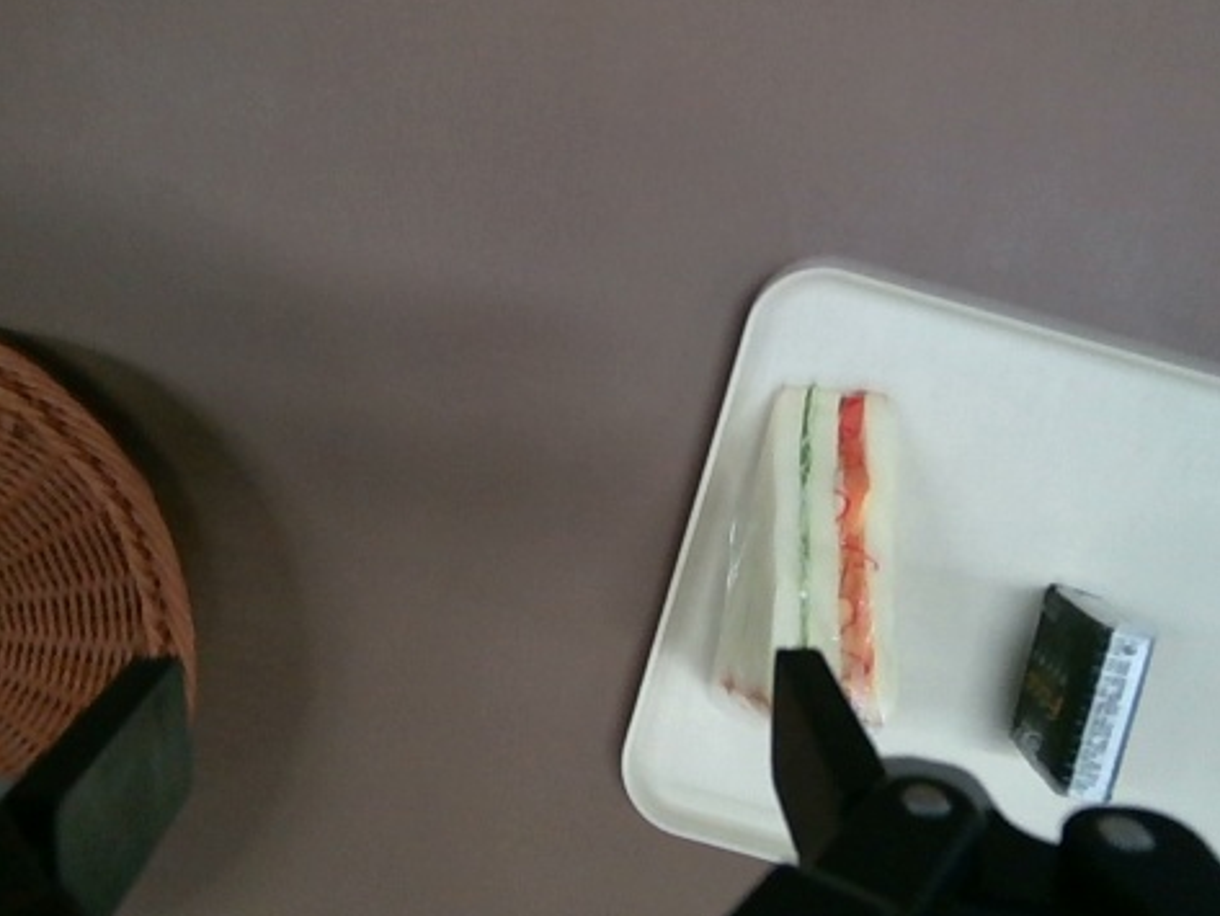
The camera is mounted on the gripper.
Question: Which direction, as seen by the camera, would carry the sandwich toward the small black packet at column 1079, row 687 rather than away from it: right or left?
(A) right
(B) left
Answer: A

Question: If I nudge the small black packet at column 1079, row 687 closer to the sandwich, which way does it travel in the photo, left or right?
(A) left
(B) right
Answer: A

